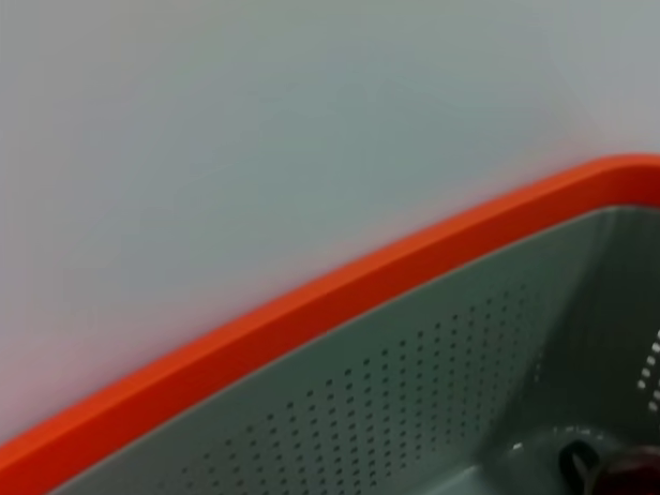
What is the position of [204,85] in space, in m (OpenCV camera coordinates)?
(-0.039, -0.051, 0.204)

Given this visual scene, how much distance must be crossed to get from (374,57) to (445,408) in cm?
20.4

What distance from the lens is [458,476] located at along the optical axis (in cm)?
39.7

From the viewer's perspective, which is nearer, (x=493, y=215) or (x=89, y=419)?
(x=89, y=419)

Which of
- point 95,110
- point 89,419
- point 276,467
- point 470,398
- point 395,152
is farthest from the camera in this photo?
point 470,398

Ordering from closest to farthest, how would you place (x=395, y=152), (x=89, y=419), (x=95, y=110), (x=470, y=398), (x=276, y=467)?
(x=95, y=110), (x=89, y=419), (x=395, y=152), (x=276, y=467), (x=470, y=398)

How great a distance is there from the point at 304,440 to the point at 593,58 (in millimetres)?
214

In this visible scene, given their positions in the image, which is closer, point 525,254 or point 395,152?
point 395,152

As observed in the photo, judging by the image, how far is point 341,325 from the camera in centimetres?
27.0

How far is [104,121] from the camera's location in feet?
0.64

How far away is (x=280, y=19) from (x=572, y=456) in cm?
29.7

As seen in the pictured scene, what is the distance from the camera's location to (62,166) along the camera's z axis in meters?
0.20

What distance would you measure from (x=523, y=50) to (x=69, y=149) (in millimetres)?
177

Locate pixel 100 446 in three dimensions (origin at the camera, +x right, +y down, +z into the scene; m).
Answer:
(-0.082, 0.071, 0.232)

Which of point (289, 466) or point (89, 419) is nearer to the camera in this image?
point (89, 419)

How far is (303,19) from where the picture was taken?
0.684 feet

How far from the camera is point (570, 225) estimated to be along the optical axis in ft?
1.04

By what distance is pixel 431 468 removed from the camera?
0.38m

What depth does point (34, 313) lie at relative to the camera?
218mm

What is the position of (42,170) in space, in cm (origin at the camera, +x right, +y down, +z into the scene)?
(-8.5, -2.3, 19.5)

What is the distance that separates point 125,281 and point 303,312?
68 millimetres

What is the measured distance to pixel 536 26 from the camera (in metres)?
0.26

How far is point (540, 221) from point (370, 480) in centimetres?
16.5
